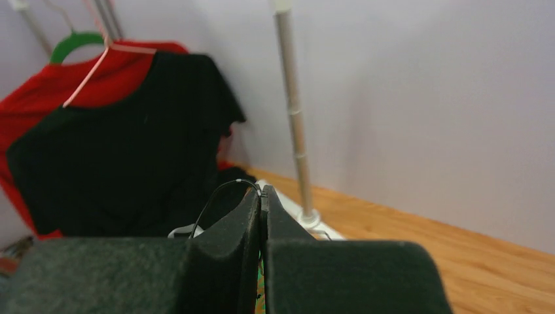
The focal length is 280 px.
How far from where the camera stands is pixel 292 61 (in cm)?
39.0

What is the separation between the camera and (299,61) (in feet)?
1.933

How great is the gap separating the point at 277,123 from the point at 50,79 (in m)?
0.465

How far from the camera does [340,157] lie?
2.311 ft

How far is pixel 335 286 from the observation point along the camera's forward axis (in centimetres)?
3.0

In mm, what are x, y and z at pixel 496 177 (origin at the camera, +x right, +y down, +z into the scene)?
(443, 44, 557)

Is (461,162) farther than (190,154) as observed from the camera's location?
No

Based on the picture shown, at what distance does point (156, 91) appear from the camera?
1.828 feet

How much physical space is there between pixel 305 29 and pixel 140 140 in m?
0.400

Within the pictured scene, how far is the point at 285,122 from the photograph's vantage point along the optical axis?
2.322 feet

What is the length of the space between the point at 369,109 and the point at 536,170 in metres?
0.319

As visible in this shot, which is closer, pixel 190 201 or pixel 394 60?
pixel 394 60

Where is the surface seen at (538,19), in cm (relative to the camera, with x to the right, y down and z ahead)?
(36.9, -19.0, 39.2)

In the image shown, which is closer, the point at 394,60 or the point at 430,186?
the point at 394,60

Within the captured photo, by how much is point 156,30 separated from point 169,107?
0.819 ft

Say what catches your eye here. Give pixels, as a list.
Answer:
- thin black cable [239,180]

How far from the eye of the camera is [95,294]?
0.097 feet

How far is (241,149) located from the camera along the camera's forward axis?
851 millimetres
